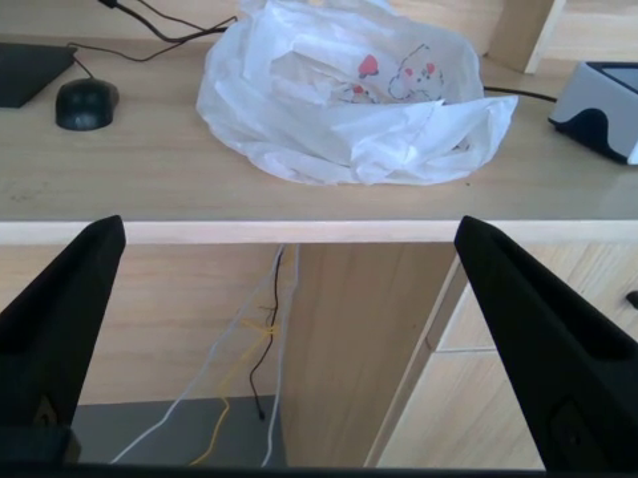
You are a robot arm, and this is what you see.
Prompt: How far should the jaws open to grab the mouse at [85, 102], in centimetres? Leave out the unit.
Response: 5.3

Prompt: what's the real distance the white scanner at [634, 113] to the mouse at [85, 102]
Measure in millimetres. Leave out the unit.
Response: 502

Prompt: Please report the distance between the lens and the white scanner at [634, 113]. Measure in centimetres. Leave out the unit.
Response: 39.1

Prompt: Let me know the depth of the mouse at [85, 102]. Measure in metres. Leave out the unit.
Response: 0.398

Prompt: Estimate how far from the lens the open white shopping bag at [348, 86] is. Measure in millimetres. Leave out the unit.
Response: 516

